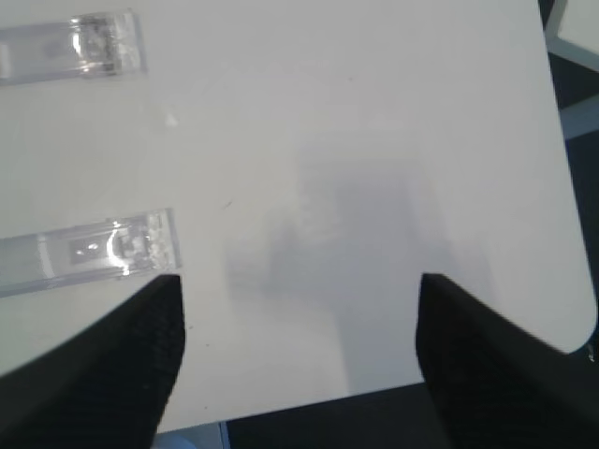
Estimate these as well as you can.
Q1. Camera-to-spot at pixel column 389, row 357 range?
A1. around 0.298 m

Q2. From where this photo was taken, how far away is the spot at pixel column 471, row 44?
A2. around 0.311 m

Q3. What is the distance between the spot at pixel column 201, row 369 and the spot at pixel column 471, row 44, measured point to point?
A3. around 0.276 m

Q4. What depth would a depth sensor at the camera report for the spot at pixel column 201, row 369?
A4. around 0.284 m

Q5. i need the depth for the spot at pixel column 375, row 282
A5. around 0.299 m

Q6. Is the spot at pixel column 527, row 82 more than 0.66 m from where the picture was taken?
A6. no

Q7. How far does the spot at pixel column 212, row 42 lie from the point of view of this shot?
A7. around 0.290 m

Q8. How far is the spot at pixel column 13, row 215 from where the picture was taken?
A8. around 0.273 m

